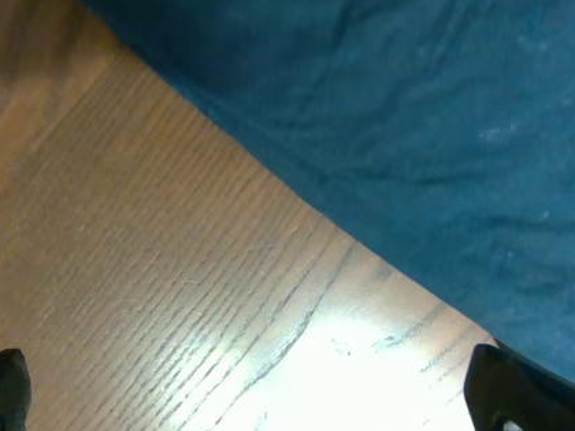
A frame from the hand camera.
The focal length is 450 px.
### Along the gripper's forward direction, how far do the fingertips have left to the dark blue garment located at 459,106? Answer in cm.
14.3

### How far must the arm move sideways so the gripper is aligned with the dark blue garment located at 459,106? Answer in cm.
right: 10.2

